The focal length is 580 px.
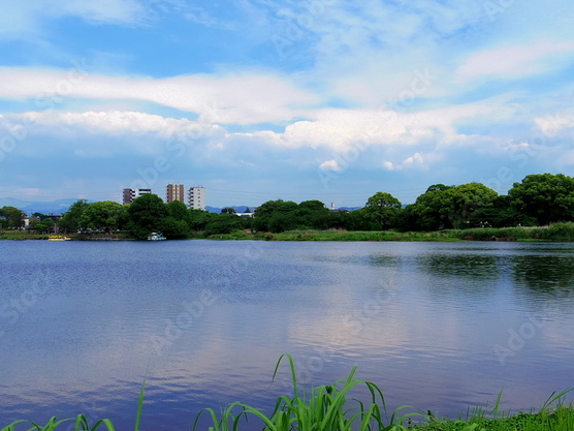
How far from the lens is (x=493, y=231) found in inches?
2751

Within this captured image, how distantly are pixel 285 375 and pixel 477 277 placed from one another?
19.3 meters

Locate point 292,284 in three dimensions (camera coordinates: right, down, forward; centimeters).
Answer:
(22, 309, 2579)

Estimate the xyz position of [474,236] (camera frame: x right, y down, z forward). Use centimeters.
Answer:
(2269, 252, 7144)

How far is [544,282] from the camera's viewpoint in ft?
82.0

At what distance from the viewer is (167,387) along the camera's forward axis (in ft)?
32.0

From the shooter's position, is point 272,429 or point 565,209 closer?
point 272,429

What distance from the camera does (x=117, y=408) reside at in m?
8.71

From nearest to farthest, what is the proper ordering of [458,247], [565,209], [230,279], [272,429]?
1. [272,429]
2. [230,279]
3. [458,247]
4. [565,209]

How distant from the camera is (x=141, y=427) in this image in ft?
26.5

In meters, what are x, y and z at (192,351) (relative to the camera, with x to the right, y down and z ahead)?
(-2.04, 2.92, 12.31)

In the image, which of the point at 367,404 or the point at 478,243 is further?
the point at 478,243

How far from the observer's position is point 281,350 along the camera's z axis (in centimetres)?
1256

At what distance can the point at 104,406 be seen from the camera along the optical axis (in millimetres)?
8815

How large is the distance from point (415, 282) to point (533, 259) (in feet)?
53.6

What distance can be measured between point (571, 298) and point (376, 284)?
7738 millimetres

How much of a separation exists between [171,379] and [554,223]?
67094 millimetres

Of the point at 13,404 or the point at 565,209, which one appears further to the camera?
the point at 565,209

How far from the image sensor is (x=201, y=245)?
75.6 meters

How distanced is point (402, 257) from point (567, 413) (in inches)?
1472

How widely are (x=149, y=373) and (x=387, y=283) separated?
16639 millimetres

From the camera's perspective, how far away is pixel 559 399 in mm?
8704

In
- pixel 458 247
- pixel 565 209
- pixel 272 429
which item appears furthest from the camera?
pixel 565 209
